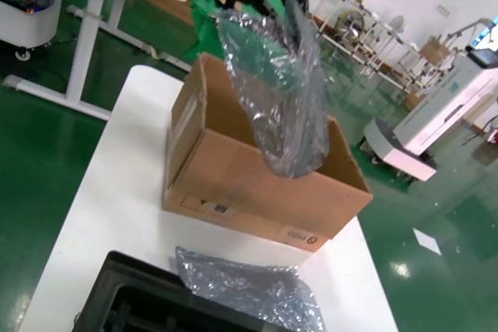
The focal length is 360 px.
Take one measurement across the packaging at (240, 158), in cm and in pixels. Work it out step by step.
Real size ≈ 36.2 cm
Endpoints: (171, 123), (354, 215)
Apparent size = sqrt((354 - 171)^2 + (215 - 123)^2) = 205 px
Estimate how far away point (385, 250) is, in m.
2.397
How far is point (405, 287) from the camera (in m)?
2.228
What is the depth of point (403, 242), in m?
2.615
